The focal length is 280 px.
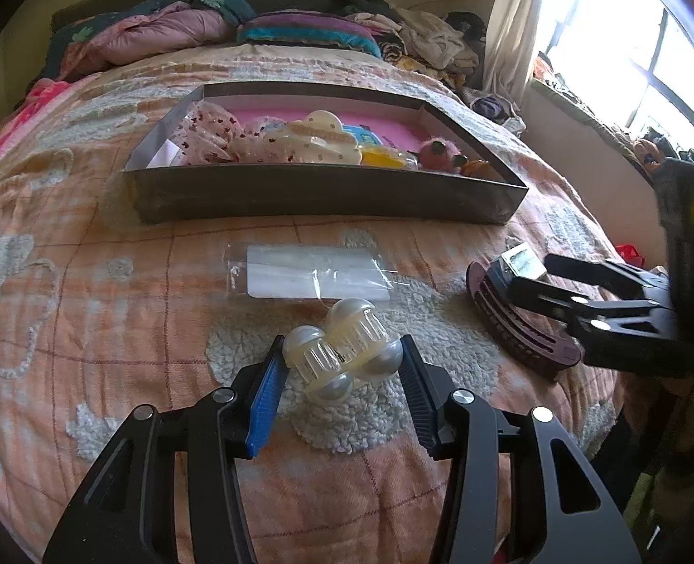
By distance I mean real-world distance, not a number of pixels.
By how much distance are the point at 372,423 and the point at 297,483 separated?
0.043 m

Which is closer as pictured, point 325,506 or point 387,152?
point 325,506

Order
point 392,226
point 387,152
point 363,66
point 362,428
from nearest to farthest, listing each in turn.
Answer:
1. point 362,428
2. point 392,226
3. point 387,152
4. point 363,66

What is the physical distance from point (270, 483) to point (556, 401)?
17.8 cm

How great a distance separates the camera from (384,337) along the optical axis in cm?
10.6

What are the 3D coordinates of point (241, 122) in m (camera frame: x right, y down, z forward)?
(-0.114, -0.173, 0.251)

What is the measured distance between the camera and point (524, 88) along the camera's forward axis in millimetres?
1167

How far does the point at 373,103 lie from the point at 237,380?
36.1cm

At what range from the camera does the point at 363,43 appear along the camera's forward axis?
0.869 m

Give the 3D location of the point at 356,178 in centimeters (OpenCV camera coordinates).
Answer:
(0.6, -6.0, 15.5)

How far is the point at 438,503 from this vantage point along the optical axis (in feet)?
0.311

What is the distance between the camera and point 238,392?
0.258ft

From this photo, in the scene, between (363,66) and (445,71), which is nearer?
(363,66)

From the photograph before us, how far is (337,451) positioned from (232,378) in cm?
5.5

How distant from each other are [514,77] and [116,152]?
2000mm

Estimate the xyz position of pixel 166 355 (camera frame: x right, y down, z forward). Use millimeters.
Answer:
(-81, 34, 104)

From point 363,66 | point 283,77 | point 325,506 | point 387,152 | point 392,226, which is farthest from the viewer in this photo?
point 363,66

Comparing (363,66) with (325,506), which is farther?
(363,66)

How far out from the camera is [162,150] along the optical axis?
0.168m

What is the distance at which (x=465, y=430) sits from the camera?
0.063 m

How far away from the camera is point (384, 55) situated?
3.808 feet

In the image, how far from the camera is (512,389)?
136 mm

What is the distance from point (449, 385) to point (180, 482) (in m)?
0.113
